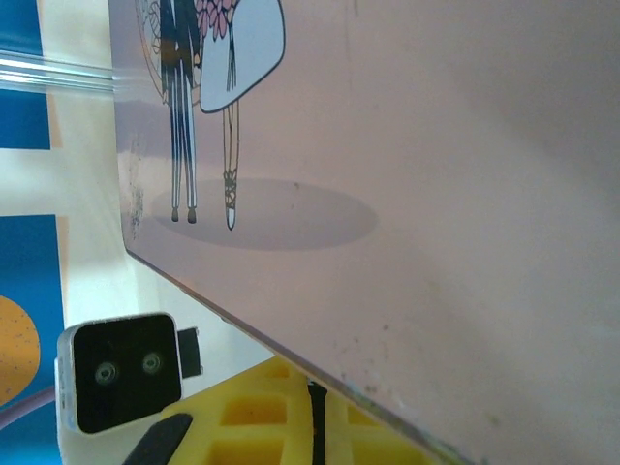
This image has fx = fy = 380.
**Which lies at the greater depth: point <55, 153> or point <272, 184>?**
Point <55, 153>

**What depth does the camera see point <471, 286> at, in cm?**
~5 cm

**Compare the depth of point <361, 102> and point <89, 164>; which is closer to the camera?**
Point <361, 102>

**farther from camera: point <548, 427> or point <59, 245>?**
Point <59, 245>

